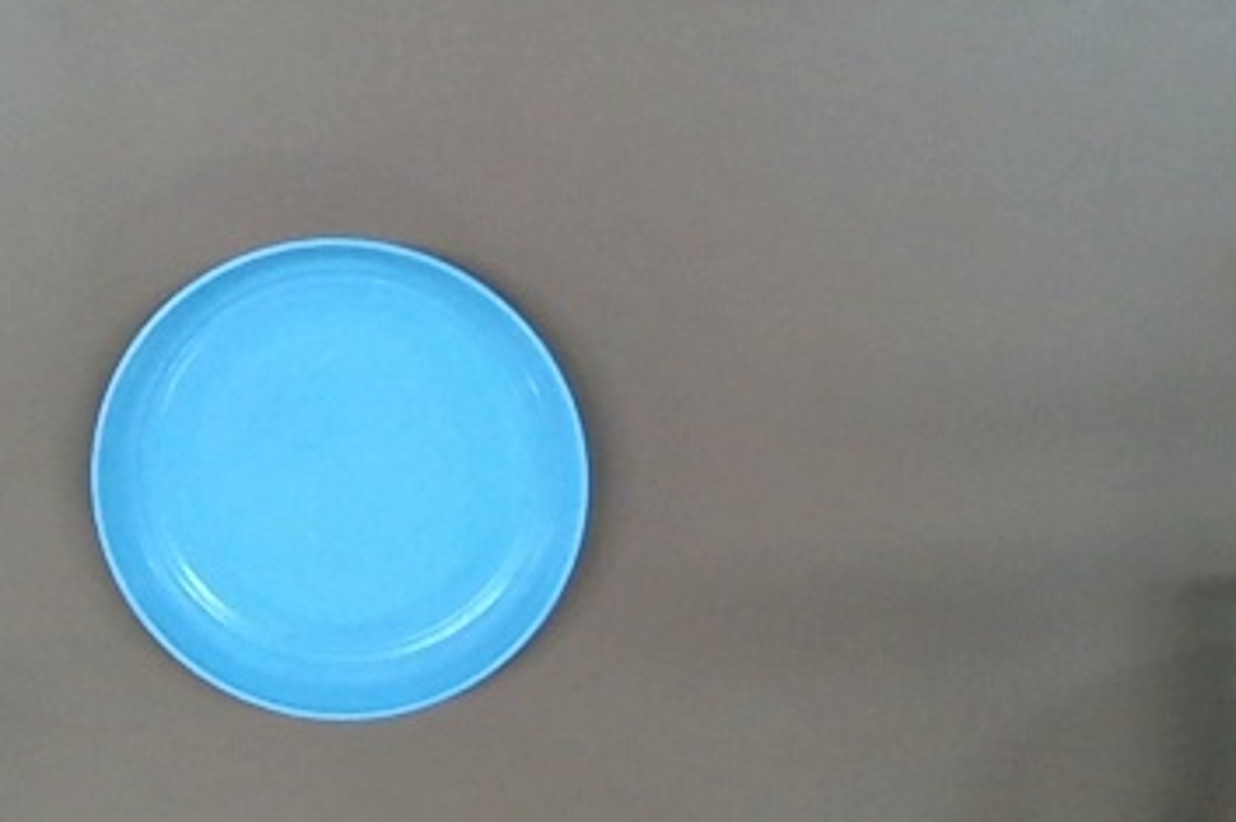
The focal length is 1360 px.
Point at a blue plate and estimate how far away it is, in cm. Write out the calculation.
Location: (341, 477)
Endpoints: (89, 479), (589, 479)
Apparent span = 589 - 89 = 500 px
Physical span ~ 20.2 cm
Distance = focal length * physical span / apparent span = 1360 * 20.2 / 500 = 54.9 cm
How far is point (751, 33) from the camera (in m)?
0.530
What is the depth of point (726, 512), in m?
0.567
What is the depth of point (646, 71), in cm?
53.4
